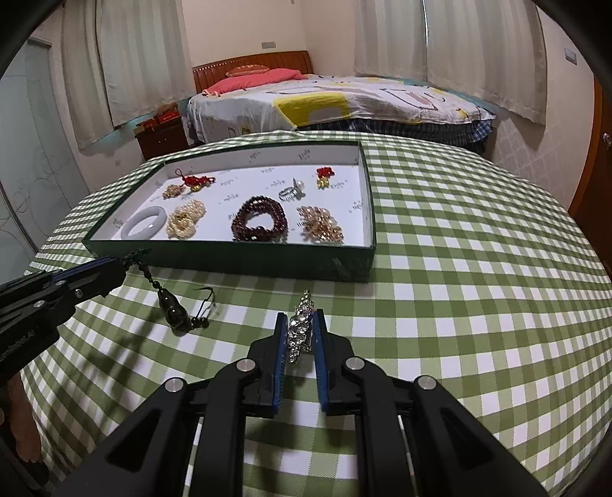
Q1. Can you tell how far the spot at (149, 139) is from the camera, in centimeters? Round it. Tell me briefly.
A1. In this image, the depth of the spot at (149, 139) is roughly 160cm.

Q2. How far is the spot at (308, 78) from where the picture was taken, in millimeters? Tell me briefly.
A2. The spot at (308, 78) lies at roughly 1808mm from the camera.

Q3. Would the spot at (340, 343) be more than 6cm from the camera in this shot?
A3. yes

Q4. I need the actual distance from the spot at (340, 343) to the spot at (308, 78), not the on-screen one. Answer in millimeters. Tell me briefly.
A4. Straight-line distance, the spot at (340, 343) to the spot at (308, 78): 2530mm.

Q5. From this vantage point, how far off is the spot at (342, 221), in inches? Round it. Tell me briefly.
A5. The range from the camera to the spot at (342, 221) is 8in.

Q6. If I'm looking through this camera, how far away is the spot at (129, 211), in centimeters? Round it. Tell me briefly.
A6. Along the camera's viewing axis, the spot at (129, 211) is 28cm out.

